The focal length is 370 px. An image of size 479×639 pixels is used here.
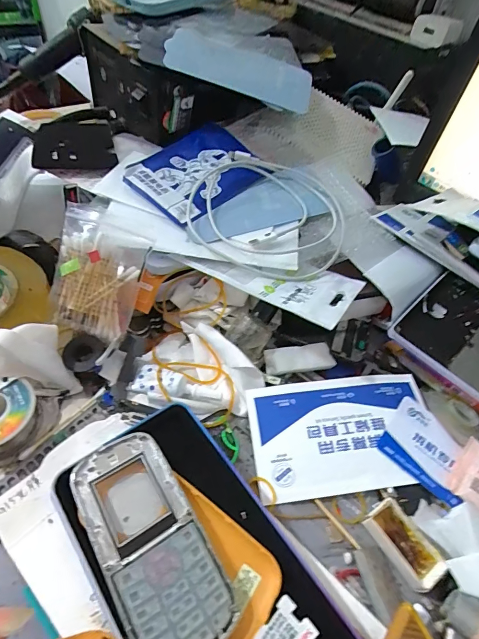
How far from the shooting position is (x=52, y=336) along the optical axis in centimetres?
27.1

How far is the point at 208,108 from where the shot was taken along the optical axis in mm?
413

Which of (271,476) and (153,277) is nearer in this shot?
(271,476)

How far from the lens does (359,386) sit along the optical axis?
0.295m

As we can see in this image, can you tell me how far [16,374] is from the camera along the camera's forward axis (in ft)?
0.846

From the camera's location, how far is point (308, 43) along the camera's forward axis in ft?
1.555

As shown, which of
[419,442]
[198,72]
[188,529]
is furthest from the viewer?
[198,72]

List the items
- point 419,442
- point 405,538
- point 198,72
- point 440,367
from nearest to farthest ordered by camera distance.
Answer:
point 405,538, point 419,442, point 440,367, point 198,72

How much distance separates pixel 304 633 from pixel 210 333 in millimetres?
196

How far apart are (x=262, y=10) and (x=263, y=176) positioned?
30.3cm

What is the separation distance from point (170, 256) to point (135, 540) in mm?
204

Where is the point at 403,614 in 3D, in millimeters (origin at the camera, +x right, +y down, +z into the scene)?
(86, 155, 197)

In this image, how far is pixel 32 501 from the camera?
228 millimetres

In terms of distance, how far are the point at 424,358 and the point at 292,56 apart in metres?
0.368

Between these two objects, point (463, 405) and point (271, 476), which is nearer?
point (271, 476)

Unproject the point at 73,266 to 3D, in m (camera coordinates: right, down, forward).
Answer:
(-0.128, -0.041, 0.288)

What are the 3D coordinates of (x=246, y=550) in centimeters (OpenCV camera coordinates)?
(0.4, 13.4, 21.7)

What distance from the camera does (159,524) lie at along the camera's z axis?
0.704ft

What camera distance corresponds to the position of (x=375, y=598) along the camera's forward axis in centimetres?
22.3

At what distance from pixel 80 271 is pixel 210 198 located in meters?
0.140

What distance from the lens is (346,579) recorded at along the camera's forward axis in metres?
0.227

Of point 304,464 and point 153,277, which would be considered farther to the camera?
point 153,277

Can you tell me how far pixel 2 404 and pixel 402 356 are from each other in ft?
1.007
